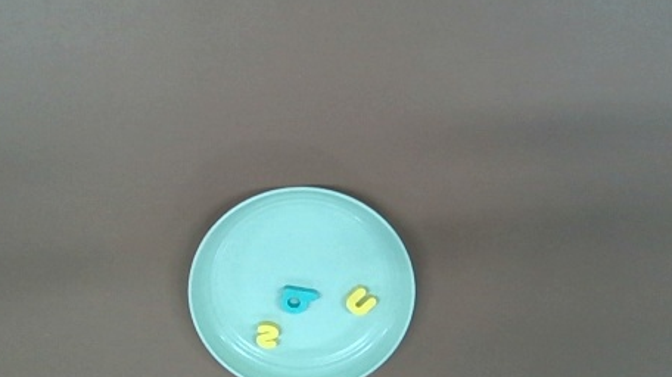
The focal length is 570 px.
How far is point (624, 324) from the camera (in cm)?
53.7
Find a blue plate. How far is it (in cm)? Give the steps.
Pixel: (302, 280)
Edges: (189, 290), (414, 290)
Span in the image = 414 - 189 = 225 px
True span ≈ 19.7 cm
Depth = focal length × true span / span in the image = 570 × 19.7 / 225 = 49.9 cm
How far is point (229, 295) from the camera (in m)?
0.517
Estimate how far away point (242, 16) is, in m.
0.457
